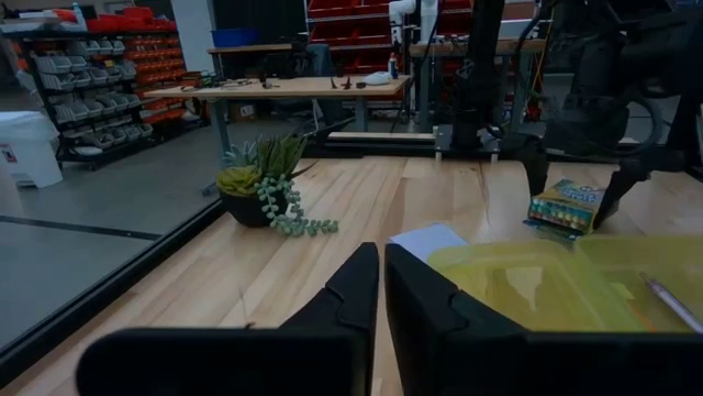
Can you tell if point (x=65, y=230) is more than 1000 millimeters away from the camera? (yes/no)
yes
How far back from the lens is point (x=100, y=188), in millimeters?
2893 millimeters
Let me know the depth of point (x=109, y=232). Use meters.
2.229 meters
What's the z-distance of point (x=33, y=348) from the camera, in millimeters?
308 millimeters
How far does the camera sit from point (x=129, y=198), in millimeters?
2667 millimeters
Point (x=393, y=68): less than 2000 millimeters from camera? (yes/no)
no
